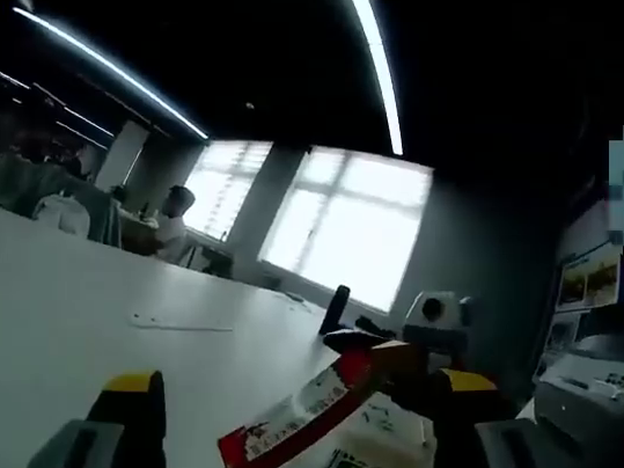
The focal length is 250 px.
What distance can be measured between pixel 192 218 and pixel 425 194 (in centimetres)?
356.0

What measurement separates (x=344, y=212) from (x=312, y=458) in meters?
2.757

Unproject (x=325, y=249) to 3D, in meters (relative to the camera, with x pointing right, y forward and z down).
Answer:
(0.159, 2.820, 0.179)

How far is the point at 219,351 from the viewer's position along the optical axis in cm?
40.4

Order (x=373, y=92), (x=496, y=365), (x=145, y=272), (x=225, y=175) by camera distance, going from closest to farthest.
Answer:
1. (x=145, y=272)
2. (x=496, y=365)
3. (x=373, y=92)
4. (x=225, y=175)

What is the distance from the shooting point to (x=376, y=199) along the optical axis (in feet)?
9.043

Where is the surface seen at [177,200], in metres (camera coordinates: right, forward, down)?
(-1.095, 1.798, -0.295)

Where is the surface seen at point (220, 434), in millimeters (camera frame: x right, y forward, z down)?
(-99, 185, 213)

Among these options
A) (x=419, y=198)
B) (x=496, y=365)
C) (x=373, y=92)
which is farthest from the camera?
(x=419, y=198)

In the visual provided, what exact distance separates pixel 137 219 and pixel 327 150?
2696mm

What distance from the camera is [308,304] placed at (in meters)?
1.848

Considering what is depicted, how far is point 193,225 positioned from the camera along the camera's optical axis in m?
3.802

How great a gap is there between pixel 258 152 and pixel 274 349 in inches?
143.50

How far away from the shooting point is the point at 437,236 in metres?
2.337

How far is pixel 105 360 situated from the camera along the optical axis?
0.192 m

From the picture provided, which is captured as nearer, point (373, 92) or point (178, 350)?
point (178, 350)

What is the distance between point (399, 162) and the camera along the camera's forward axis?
2771mm

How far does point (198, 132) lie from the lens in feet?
12.982

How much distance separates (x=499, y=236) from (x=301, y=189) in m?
2.484

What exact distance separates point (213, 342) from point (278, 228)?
108.41 inches

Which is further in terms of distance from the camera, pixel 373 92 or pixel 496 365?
pixel 373 92

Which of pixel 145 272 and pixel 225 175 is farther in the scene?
pixel 225 175

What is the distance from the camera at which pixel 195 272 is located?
3.560 feet
